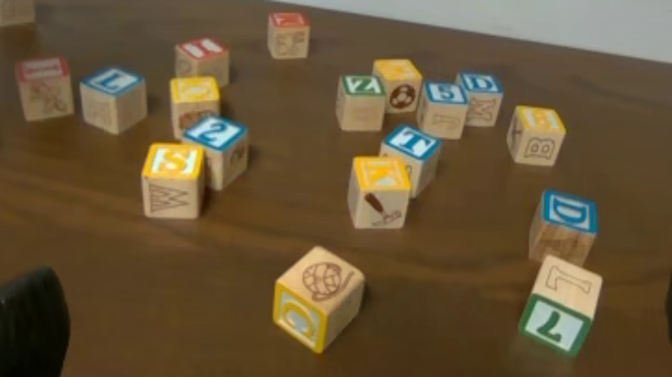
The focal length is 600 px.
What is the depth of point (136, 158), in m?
0.377
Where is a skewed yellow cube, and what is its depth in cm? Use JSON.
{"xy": [192, 90], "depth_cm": 39.5}
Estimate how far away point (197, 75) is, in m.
0.441
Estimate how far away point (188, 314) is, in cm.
28.4
